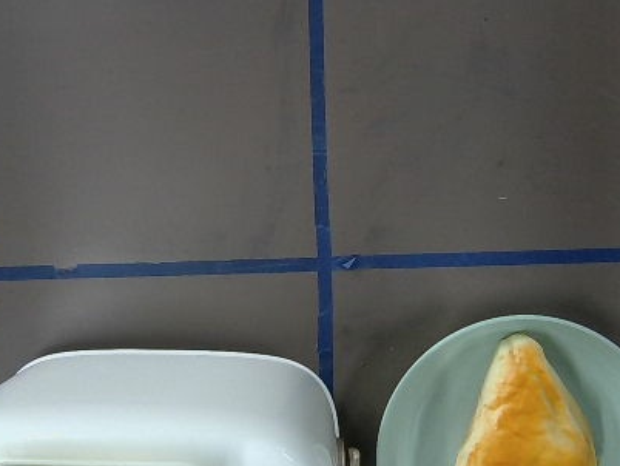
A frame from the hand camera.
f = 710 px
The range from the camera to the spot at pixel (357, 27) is 49.3 centimeters.
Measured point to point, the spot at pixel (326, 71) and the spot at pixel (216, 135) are 8.8 centimeters apart.
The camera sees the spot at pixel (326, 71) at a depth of 49.5 centimeters.
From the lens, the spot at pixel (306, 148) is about 49.9 centimeters away.
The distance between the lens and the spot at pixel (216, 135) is 49.9 centimeters.
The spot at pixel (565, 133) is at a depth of 49.6 centimeters.
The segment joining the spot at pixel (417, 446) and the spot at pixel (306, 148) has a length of 22.6 centimeters.
